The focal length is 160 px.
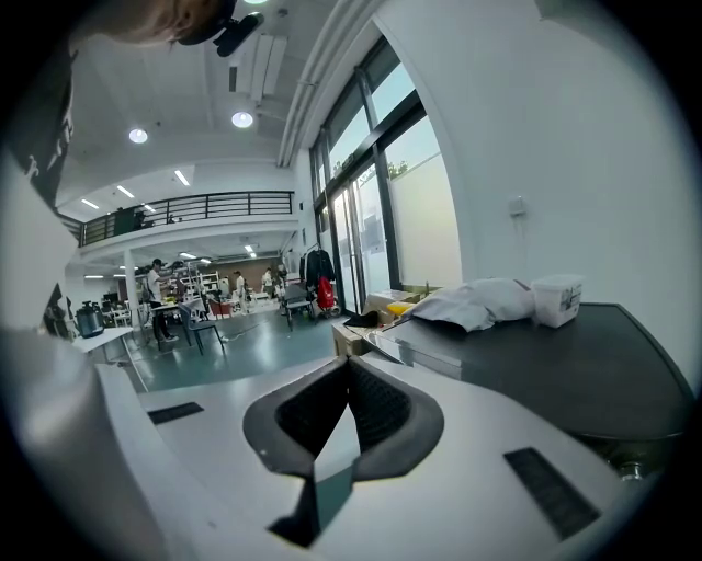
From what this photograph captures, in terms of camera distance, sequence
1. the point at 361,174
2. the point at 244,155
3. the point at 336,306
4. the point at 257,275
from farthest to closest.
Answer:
the point at 257,275, the point at 244,155, the point at 336,306, the point at 361,174

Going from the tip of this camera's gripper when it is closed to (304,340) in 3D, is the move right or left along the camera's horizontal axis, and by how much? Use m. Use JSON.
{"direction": "left", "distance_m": 0.674}

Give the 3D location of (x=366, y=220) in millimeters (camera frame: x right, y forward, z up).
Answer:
(255, 2302, 758)

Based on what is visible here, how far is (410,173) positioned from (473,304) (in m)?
1.717

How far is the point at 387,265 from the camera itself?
80.80 inches

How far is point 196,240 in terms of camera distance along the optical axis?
424.4 centimetres

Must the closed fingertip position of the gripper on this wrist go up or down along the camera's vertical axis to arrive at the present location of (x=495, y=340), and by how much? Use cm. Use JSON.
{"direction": "down", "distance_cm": 7.0}

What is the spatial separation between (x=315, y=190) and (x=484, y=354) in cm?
462.8

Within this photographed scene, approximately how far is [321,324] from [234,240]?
16.115 ft

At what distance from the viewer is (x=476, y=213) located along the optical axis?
0.802 meters

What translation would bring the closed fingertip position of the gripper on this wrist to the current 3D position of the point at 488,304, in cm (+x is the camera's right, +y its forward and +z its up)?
(30.8, 18.6, -1.3)

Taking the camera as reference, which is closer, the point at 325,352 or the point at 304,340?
the point at 325,352

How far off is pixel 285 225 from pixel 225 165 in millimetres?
2939

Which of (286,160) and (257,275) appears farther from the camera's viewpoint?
(257,275)

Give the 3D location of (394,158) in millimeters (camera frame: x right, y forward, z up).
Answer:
(535, 1697, 1367)

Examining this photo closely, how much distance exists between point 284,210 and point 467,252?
5.171m

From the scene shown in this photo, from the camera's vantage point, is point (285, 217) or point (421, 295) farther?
point (285, 217)

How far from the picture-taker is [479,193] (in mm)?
758

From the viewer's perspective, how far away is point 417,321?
42.1 centimetres

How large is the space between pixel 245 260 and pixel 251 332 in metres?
4.543

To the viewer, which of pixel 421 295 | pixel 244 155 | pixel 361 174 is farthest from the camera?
pixel 244 155

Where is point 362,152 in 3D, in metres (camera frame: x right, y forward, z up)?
(0.189, 2.022, 1.696)

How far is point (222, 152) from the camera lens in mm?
3771

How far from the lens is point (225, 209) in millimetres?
4054

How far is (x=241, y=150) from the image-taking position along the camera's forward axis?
13.212ft

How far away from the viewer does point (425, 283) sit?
62.86 inches

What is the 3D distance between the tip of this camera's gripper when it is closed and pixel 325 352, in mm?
2085
